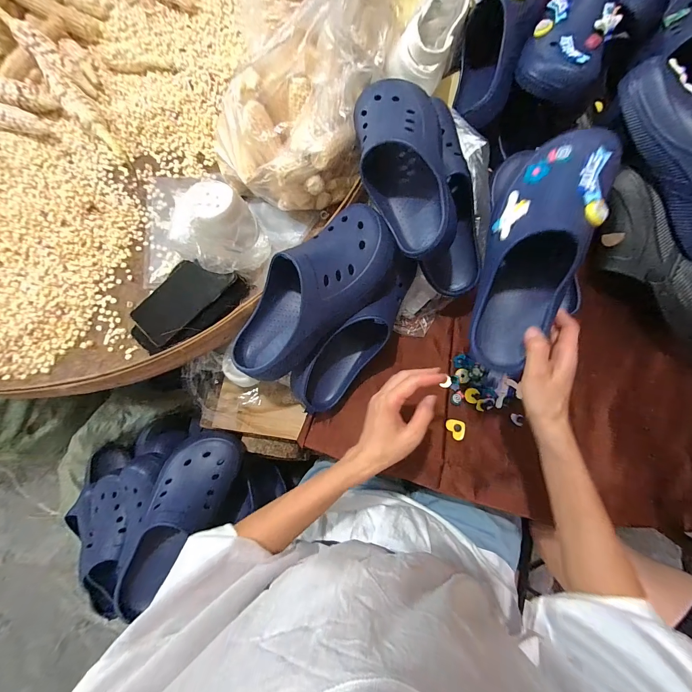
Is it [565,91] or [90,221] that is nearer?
[565,91]

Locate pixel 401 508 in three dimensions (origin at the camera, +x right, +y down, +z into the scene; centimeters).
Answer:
(9.2, 26.6, 51.4)

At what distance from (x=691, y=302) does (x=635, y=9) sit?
0.462 meters

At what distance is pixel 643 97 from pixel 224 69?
0.726m

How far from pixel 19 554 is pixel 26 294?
1.299 meters

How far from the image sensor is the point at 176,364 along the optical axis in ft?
1.567

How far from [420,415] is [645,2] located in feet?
2.378

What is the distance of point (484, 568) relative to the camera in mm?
508

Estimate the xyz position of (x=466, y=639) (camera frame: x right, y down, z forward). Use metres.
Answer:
(0.089, 0.217, 0.231)

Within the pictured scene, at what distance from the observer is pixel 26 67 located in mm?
705

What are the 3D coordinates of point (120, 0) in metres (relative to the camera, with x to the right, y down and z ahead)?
(-0.501, -0.769, 0.708)

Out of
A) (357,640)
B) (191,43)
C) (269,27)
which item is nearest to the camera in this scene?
(357,640)

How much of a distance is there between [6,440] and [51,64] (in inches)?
39.22

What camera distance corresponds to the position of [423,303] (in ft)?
1.837

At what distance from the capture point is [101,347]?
0.553 metres

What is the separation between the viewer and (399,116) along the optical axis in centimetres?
41.0

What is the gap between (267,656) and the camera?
207mm

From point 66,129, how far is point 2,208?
0.666 ft

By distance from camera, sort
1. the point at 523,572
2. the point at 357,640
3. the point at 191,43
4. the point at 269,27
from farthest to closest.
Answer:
the point at 191,43, the point at 523,572, the point at 269,27, the point at 357,640

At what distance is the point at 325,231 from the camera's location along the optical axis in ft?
1.425

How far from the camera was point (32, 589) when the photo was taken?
4.011ft

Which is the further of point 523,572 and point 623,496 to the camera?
point 523,572

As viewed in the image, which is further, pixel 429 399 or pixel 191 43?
pixel 191 43
